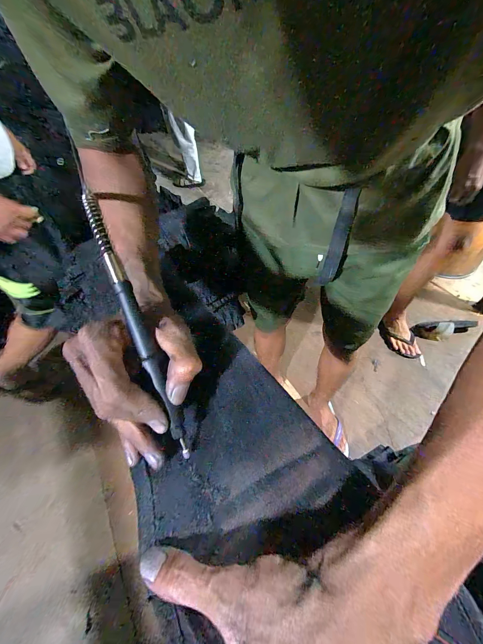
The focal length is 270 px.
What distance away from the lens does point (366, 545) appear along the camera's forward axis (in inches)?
5.86

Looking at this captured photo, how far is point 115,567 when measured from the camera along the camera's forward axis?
2.965 feet

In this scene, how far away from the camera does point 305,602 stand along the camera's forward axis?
147 millimetres

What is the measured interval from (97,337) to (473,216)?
1.106 metres

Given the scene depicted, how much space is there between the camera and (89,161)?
32.4cm

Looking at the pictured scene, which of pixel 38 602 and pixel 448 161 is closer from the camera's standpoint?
pixel 448 161

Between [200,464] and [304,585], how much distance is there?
0.104 m

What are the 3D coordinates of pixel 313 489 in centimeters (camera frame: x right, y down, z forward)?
(5.4, 12.4, 20.8)

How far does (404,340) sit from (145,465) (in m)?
1.381

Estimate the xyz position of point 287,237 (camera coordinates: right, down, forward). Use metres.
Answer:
(0.084, -0.156, 0.492)

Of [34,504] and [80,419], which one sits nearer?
[34,504]

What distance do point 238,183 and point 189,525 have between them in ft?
1.610

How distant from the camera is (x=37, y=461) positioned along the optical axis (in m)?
1.112

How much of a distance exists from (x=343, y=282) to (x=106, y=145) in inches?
18.31

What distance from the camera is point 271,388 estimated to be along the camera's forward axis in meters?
0.259

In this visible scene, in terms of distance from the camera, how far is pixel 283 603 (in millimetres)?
151

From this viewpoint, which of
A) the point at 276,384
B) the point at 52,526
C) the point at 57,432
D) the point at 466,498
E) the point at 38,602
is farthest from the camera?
the point at 57,432

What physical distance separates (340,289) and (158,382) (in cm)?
46.9

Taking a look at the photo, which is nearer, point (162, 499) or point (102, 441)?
point (162, 499)

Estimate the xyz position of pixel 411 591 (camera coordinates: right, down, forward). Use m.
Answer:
(0.084, 0.132, 0.139)

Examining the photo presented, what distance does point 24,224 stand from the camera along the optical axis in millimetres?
717

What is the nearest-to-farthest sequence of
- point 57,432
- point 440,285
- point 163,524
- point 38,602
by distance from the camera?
1. point 163,524
2. point 38,602
3. point 57,432
4. point 440,285

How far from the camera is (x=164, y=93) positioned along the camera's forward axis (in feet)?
0.820
